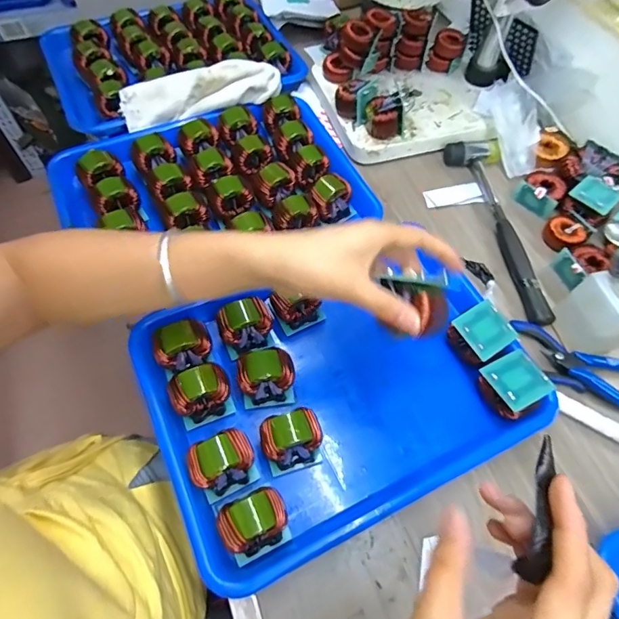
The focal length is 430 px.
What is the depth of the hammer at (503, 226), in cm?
50.9
